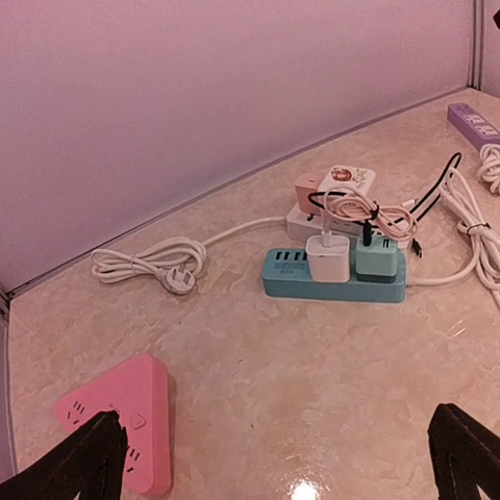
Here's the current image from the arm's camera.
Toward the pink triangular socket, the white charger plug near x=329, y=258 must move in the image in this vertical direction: down.
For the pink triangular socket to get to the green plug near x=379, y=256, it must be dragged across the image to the right.
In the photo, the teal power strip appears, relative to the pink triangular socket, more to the right.
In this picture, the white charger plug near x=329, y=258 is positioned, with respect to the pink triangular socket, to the right.
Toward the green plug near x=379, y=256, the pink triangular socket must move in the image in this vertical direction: up.
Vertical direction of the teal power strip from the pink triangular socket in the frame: up
